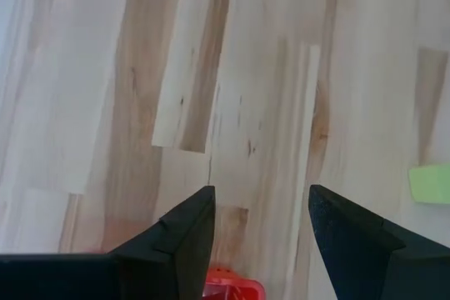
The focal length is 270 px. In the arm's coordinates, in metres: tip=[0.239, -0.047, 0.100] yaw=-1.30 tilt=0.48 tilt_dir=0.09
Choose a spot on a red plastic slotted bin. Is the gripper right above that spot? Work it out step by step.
Red plastic slotted bin: at (219, 282)
Going straight down, the gripper lands at: (240, 192)
Offset right in the picture ≈ -0.018 m
Offset up in the picture ≈ -0.054 m
Picture right, in the arm's axes = (cos(yaw), sin(yaw)) = (cos(-1.30), sin(-1.30)) = (0.267, -0.964)
Picture up, in the arm's axes = (-sin(yaw), cos(yaw)) = (0.964, 0.267)
Move = offset right × picture right + offset up × picture up = -0.018 × (0.267, -0.964) + (-0.054) × (0.964, 0.267) = (-0.057, 0.003) m
Goal = tip + move = (0.239, -0.047) + (-0.057, 0.003) = (0.182, -0.044) m
Length of the move = √((-0.057)² + 0.003²) = 0.057 m
Lined up (within 0.02 m)? 0.057 ≥ 0.02, so no
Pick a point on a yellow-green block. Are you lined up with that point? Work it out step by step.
Yellow-green block: at (442, 184)
Going straight down, the gripper lands at: (240, 192)
Offset right in the picture ≈ 0.155 m
Offset up in the picture ≈ 0.006 m
Picture right, in the arm's axes = (cos(yaw), sin(yaw)) = (cos(-1.30), sin(-1.30)) = (0.267, -0.964)
Picture up, in the arm's axes = (-sin(yaw), cos(yaw)) = (0.964, 0.267)
Move = offset right × picture right + offset up × picture up = 0.155 × (0.267, -0.964) + 0.006 × (0.964, 0.267) = (0.047, -0.148) m
Goal = tip + move = (0.239, -0.047) + (0.047, -0.148) = (0.286, -0.195) m
Length of the move = √(0.047² + (-0.148)²) = 0.155 m
Lined up (within 0.02 m)? 0.155 ≥ 0.02, so no
